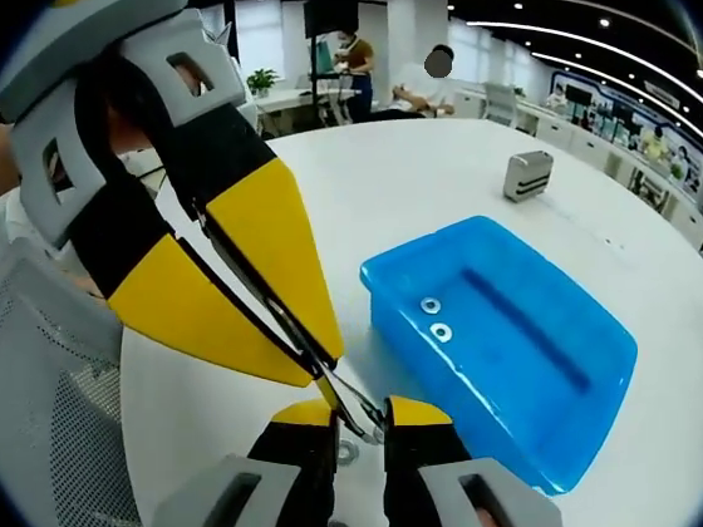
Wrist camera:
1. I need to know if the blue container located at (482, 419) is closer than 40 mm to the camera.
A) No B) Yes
A
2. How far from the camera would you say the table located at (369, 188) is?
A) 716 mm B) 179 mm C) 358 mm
C
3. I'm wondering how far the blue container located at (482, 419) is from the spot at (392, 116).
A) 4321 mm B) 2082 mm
B
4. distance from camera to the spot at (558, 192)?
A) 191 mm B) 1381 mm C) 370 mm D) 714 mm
C
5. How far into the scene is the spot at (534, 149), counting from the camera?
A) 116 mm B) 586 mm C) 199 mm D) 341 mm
B
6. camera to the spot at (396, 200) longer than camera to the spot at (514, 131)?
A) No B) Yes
A
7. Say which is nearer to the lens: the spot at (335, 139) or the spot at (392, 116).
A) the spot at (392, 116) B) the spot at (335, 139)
B
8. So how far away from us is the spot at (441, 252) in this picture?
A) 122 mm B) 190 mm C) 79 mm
B
